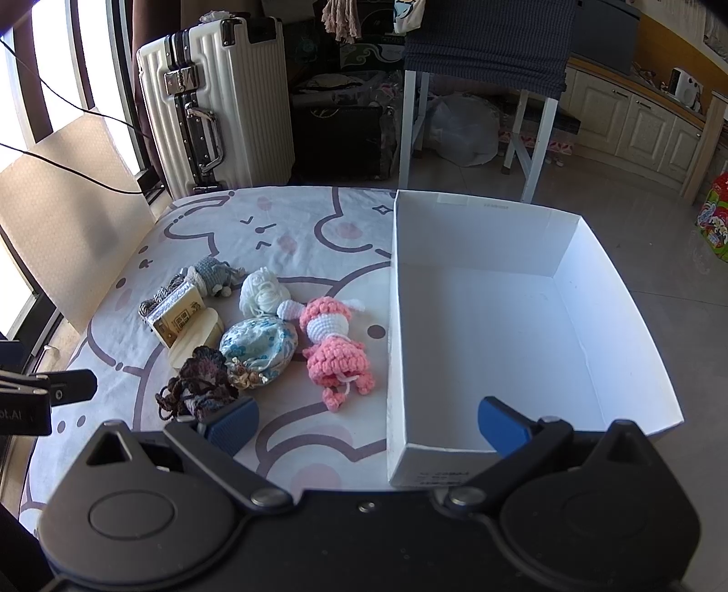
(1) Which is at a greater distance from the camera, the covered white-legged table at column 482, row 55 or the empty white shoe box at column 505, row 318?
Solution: the covered white-legged table
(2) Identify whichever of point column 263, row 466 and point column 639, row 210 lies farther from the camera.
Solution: point column 639, row 210
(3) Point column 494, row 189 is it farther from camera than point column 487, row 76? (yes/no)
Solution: yes
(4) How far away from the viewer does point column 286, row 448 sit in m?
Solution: 0.298 m
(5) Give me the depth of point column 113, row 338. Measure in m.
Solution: 0.400 m
